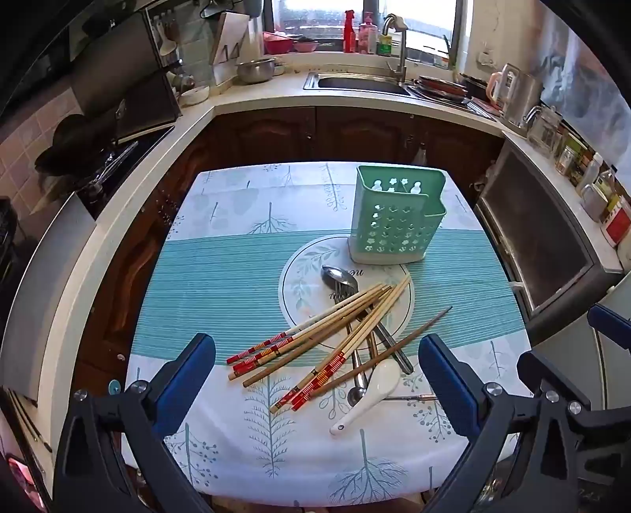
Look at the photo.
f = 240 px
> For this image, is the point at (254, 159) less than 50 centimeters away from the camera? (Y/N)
N
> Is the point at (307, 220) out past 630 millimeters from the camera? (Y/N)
N
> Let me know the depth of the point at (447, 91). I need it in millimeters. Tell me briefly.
From the lens, the point at (447, 91) is about 879 millimeters away.
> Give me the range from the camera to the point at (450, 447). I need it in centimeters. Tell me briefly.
The z-distance from the camera to the point at (450, 447) is 23 centimeters.
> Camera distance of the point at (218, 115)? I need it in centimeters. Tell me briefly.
Relative to the camera, the point at (218, 115) sits at a depth of 82 centimeters.
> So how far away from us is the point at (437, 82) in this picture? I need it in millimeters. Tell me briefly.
The z-distance from the camera to the point at (437, 82) is 878 millimeters.
